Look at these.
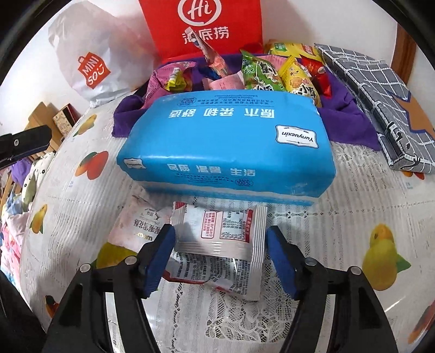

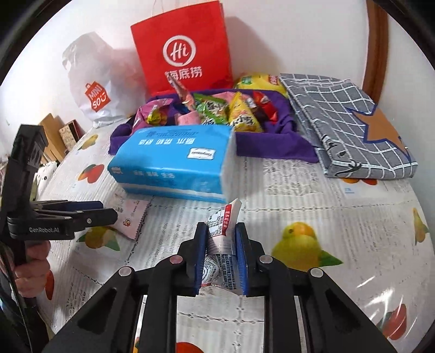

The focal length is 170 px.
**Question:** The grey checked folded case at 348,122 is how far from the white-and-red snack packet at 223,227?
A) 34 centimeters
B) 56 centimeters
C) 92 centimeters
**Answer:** A

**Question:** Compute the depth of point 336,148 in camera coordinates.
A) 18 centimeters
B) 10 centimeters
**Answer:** A

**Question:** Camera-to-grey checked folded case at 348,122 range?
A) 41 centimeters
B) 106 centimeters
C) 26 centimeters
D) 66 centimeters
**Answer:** C

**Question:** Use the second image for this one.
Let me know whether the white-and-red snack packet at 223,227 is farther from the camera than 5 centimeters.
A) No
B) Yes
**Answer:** B

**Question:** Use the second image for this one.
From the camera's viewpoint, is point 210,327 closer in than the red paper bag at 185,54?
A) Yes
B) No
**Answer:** A

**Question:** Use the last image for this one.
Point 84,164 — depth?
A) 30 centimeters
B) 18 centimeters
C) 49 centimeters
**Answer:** A

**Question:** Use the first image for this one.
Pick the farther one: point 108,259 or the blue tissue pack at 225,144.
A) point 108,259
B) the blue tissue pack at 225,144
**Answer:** A

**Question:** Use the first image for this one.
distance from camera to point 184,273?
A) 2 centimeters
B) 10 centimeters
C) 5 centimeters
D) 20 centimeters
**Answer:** B

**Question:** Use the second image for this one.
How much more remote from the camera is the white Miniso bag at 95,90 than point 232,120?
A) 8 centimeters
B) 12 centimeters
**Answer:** A

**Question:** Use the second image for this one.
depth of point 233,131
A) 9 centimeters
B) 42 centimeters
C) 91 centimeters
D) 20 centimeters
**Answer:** D

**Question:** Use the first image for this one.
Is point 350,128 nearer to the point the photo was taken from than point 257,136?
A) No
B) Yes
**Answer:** A

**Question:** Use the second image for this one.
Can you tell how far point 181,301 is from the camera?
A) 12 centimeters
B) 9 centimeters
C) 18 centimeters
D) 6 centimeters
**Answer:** A

